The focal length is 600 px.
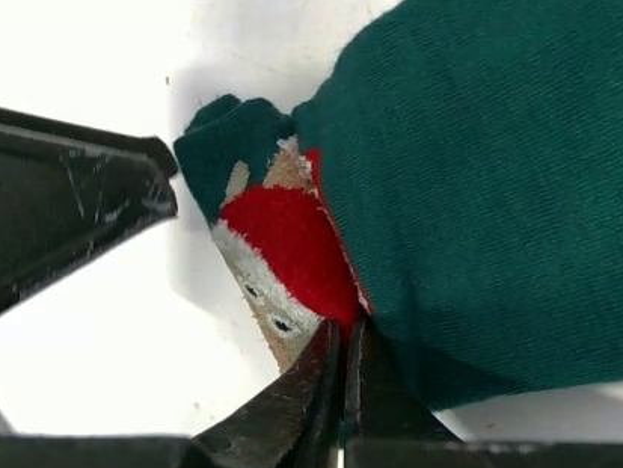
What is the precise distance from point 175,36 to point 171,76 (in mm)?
14

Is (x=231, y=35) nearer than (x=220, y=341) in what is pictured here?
Yes

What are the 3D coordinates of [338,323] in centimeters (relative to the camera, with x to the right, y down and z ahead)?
(0.6, 2.1, 13.7)

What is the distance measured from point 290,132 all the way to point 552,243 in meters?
0.08

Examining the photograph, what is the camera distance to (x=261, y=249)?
151 mm

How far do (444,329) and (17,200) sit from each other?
0.09 m

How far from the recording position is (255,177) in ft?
0.51

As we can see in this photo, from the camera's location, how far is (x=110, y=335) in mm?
303

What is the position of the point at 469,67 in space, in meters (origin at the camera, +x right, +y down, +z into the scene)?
(0.032, -0.034, 0.120)

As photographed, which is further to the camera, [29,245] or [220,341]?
[220,341]

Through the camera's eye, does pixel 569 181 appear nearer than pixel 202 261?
Yes

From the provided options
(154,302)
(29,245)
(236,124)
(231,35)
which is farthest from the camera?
(154,302)

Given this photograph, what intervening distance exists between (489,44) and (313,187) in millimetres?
55

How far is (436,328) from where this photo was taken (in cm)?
12.9

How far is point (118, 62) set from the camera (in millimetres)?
261

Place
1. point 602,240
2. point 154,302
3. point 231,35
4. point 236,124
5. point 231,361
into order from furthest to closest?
point 154,302
point 231,361
point 231,35
point 236,124
point 602,240

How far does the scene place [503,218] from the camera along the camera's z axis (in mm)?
116

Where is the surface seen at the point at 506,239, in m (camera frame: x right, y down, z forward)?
(0.039, 0.001, 0.116)

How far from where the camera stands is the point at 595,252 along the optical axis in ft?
0.34

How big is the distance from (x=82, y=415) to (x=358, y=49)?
296 mm

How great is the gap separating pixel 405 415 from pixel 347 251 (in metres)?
0.06

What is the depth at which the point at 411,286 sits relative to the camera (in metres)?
0.13

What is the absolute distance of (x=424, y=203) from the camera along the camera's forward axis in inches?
5.10
